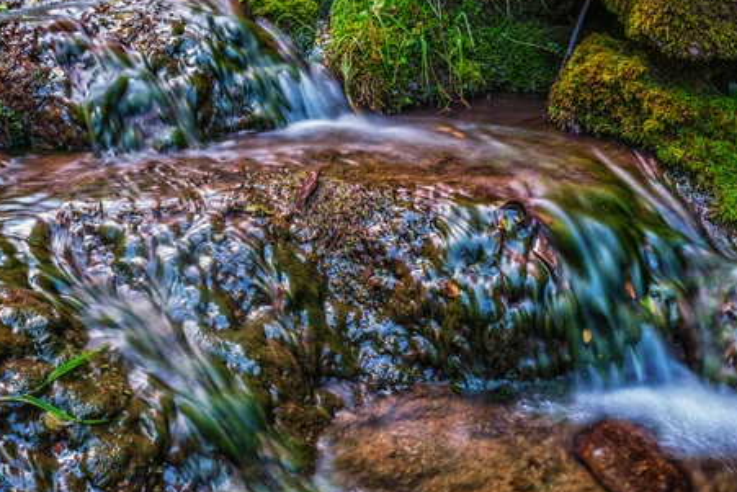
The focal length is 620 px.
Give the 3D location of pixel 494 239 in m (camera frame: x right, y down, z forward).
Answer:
(0.61, -0.03, 2.98)

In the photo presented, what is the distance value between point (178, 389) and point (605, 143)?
9.95 feet

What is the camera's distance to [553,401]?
2804 millimetres

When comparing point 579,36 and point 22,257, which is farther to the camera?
point 579,36

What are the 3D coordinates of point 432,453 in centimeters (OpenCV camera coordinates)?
(26, 84, 248)

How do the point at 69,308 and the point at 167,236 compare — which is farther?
the point at 167,236

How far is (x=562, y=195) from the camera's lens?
3.31 metres

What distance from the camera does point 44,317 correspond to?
2.16 metres

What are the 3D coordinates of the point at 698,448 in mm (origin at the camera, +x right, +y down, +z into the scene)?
(1415, 868, 2597)

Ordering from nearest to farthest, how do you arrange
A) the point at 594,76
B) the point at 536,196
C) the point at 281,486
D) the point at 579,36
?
1. the point at 281,486
2. the point at 536,196
3. the point at 594,76
4. the point at 579,36

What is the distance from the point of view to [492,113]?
4.56 m

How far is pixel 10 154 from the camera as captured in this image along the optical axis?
381 cm

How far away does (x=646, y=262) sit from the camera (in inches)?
124

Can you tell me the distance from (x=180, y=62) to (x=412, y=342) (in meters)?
2.64

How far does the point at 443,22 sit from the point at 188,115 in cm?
205

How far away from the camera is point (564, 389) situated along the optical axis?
113 inches

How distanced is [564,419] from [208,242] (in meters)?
1.78

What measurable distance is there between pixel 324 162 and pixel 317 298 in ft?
3.38

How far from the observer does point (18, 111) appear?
12.8 ft

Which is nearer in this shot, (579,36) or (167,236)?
(167,236)

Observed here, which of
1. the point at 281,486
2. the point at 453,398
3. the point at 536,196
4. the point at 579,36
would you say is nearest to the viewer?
the point at 281,486

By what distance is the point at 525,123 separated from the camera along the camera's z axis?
14.1 ft

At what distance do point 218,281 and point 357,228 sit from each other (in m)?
0.71
